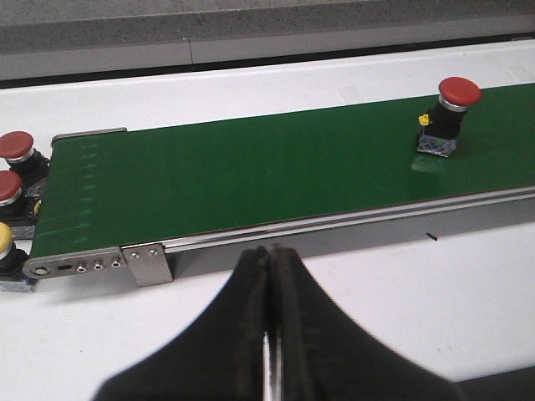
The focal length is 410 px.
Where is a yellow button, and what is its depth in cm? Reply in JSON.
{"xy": [6, 233], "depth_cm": 35.8}
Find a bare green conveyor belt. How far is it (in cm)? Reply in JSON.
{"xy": [123, 188], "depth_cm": 39.6}
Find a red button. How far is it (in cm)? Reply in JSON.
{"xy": [17, 142], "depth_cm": 43.0}
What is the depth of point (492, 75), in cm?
63.5
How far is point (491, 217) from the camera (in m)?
0.461
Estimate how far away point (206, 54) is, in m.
0.626
